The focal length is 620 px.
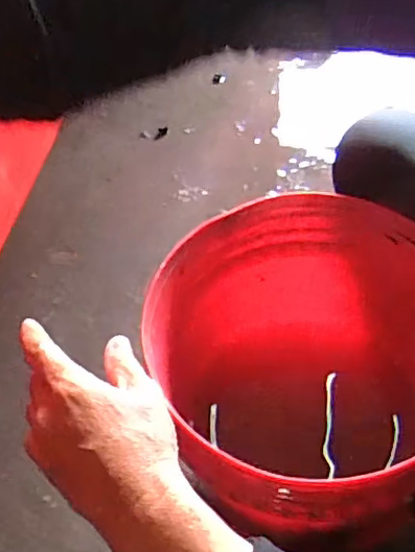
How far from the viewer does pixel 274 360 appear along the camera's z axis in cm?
81.7

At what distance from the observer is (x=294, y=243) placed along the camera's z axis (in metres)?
0.685

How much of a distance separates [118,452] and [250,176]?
929mm

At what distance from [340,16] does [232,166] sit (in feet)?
3.117

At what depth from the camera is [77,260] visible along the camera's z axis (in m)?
1.082

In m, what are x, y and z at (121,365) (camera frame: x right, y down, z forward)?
(-0.056, 0.059, 0.402)

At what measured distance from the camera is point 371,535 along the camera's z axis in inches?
23.58

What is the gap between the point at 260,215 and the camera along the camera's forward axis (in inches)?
25.46

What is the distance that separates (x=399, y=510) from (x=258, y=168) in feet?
2.545

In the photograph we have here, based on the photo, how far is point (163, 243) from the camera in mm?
1140

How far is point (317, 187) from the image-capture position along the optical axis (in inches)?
46.49

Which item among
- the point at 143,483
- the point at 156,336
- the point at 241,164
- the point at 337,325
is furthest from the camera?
the point at 241,164

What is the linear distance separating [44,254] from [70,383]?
2.425 ft

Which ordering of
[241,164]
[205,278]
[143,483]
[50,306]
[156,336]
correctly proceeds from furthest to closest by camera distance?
[241,164]
[50,306]
[205,278]
[156,336]
[143,483]

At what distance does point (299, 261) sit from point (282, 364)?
0.585ft

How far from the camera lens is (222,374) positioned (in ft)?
2.716

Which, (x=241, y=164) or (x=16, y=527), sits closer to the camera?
(x=16, y=527)

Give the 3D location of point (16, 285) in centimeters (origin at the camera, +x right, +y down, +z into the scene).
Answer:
(-31.7, 1.7, 103.1)

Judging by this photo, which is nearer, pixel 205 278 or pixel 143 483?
pixel 143 483

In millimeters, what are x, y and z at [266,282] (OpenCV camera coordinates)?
(69, 8, 727)

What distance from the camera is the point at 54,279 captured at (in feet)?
3.470

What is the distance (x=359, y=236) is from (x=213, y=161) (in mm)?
563

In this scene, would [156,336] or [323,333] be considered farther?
[323,333]
